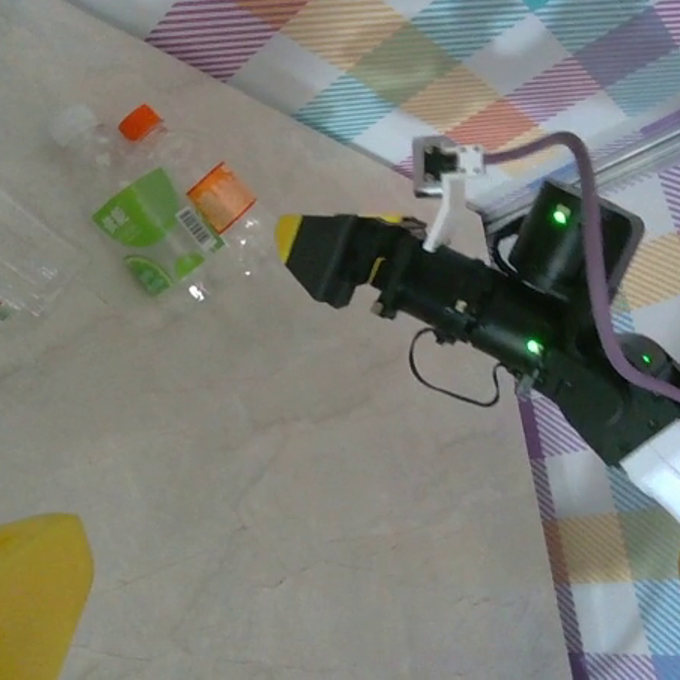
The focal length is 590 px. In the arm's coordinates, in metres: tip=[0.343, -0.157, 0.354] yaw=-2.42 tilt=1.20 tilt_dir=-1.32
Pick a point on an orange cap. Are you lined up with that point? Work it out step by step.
Orange cap: pixel (142, 119)
Spot straight below the gripper: left of the picture
Gap right in the picture ≈ 0.040 m
Gap up in the picture ≈ 0.346 m
Picture right, in the arm's axes = (cos(yaw), sin(yaw)) = (cos(-2.42), sin(-2.42)) = (-0.751, -0.661)
Picture up, in the arm's axes = (-sin(yaw), cos(yaw)) = (0.661, -0.751)
Move = gap right · picture right + gap up · picture up = 0.040 · (-0.751, -0.661) + 0.346 · (0.661, -0.751) = (0.199, -0.286) m
New position = tip + move = (0.343, -0.157) + (0.199, -0.286) = (0.542, -0.443) m
Distance to move = √(0.199² + (-0.286)²) = 0.348 m
Lined up (within 0.02 m)? 0.348 ≥ 0.02, so no
